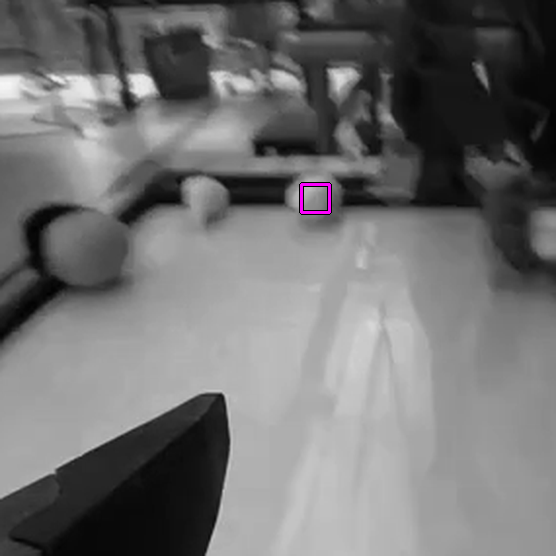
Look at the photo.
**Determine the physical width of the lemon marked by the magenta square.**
Close to 63 millimetres.

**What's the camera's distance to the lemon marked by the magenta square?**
About 699 millimetres.

